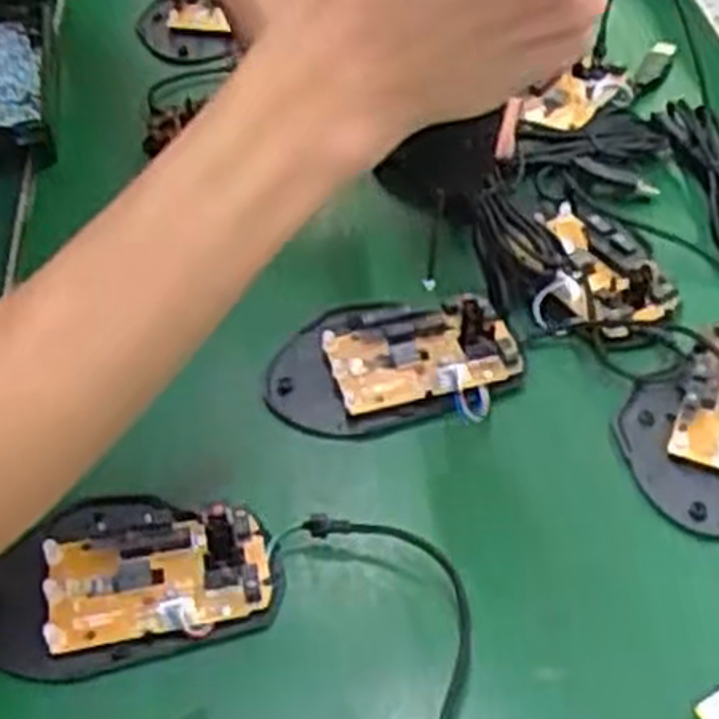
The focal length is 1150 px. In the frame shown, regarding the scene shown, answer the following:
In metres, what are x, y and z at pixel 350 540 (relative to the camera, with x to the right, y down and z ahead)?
(-0.003, 0.068, 0.440)

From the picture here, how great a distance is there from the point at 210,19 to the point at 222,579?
17.59 inches

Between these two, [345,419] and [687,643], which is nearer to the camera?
[687,643]

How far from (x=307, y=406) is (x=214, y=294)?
132 mm

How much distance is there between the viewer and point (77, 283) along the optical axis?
14.42 inches

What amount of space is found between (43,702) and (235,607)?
0.073 metres

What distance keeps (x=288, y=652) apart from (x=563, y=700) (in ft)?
0.315

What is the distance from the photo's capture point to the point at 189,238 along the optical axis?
360 millimetres

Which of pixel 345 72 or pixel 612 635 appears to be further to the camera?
pixel 612 635

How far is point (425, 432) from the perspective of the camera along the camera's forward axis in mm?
487

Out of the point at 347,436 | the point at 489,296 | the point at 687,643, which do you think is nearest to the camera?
the point at 687,643

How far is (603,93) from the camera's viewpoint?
65.2 centimetres

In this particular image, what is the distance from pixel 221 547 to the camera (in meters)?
0.430

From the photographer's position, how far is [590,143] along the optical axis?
610 millimetres

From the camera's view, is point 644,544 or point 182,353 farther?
point 644,544

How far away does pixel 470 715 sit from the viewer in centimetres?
39.7

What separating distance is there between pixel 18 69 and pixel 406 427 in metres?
0.365

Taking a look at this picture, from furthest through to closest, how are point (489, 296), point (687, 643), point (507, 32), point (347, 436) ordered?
point (489, 296)
point (347, 436)
point (687, 643)
point (507, 32)

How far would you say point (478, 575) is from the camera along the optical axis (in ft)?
1.426

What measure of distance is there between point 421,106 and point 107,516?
203 millimetres

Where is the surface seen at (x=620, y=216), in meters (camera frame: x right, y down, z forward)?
(0.131, -0.072, 0.577)

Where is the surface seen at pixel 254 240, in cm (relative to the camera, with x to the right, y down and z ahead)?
(-3.4, -3.8, 36.9)

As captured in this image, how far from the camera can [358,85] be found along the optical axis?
1.174 ft
